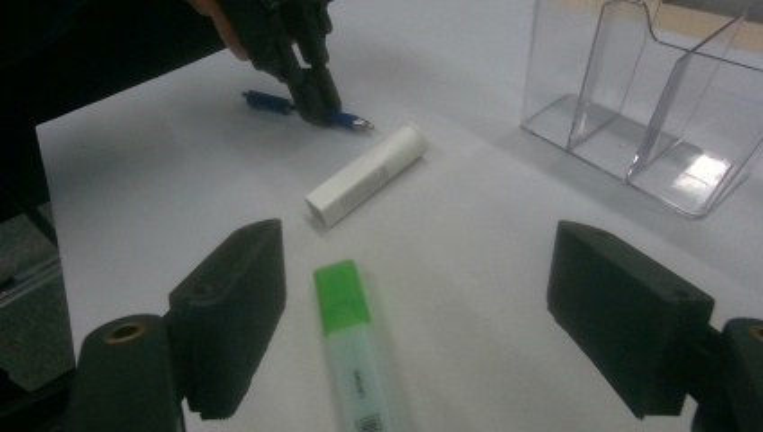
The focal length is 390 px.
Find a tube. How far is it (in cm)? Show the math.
Position in the image: (364, 188)
Edge pixels: (314, 215), (422, 134)
Size in pixels = sqrt((422 - 314)**2 + (215 - 134)**2) = 135 px
Actual size ~ 9.1 cm
Distance = focal length * actual size / size in pixels = 390 * 9.1 / 135 = 26.3 cm
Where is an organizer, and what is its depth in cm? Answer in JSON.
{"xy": [648, 99], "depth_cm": 19.7}
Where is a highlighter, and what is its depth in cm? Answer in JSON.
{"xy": [355, 359], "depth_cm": 17.7}
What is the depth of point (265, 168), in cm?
29.9
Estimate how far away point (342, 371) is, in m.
0.174
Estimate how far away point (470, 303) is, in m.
0.203
